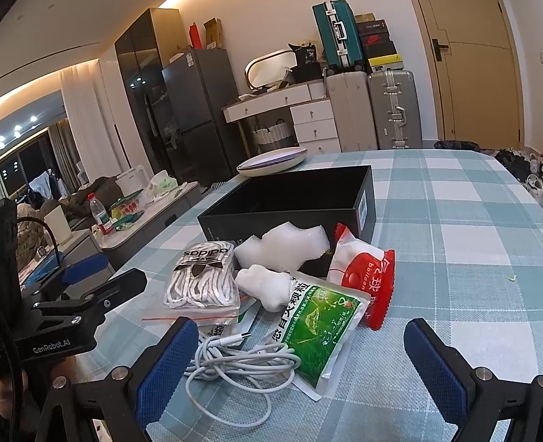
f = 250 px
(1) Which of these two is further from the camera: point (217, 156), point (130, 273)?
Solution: Point (217, 156)
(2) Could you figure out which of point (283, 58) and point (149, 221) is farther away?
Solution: Point (283, 58)
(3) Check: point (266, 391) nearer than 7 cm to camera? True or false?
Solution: False
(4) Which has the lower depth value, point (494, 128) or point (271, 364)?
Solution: Point (271, 364)
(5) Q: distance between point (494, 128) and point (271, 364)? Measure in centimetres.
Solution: 281.3 cm
